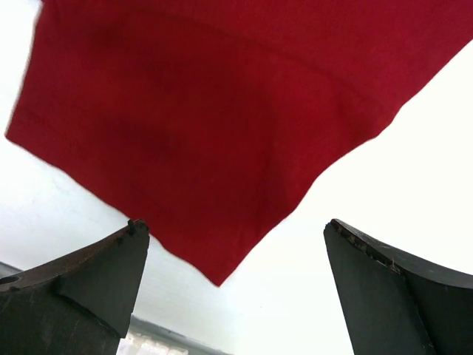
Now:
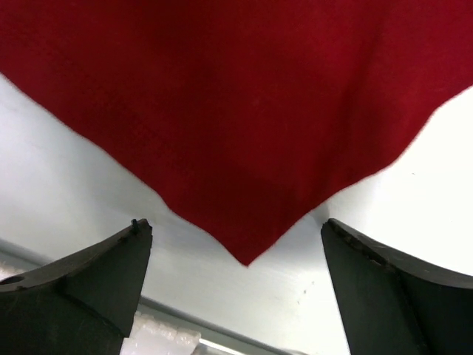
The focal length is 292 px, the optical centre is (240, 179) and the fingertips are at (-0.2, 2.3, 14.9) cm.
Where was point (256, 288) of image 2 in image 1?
[227, 305]
